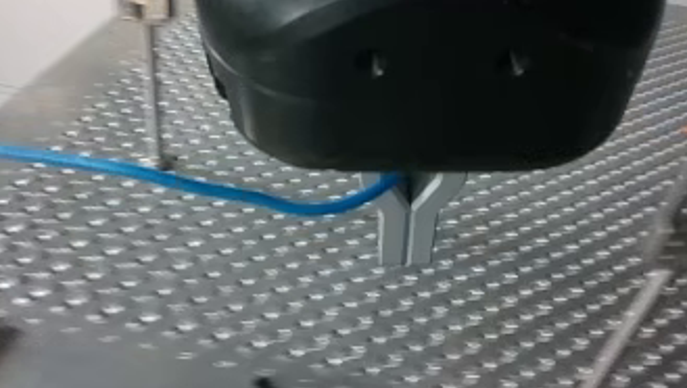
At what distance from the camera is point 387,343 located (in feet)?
1.106

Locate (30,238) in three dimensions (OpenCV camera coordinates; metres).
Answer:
(-0.180, 0.026, 0.369)

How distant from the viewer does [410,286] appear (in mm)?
371

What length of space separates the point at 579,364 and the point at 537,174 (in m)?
0.173

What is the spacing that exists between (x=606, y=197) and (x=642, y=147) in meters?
0.090

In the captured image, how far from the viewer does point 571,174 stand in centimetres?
47.8

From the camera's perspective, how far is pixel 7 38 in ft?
5.222

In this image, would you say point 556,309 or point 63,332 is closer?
point 63,332

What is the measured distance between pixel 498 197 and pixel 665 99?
25.5cm

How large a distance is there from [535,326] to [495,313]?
0.023 meters

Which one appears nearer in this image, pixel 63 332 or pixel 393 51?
pixel 393 51

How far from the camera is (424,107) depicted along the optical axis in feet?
0.279

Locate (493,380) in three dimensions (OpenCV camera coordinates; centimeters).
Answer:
(7.8, 9.7, 32.6)

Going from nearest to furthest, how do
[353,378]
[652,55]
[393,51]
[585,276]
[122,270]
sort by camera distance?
[393,51]
[353,378]
[122,270]
[585,276]
[652,55]

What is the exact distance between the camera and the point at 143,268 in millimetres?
361

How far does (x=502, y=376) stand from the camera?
1.076 ft

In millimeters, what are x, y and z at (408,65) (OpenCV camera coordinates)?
(8, -16, 80)

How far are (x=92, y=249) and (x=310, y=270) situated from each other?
0.125 meters

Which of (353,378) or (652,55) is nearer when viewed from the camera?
(353,378)

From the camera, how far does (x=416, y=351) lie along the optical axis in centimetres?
33.7

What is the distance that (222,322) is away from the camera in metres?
0.337

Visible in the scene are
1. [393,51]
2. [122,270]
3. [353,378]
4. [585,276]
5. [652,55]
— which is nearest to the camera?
[393,51]

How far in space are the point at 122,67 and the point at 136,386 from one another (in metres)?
0.316
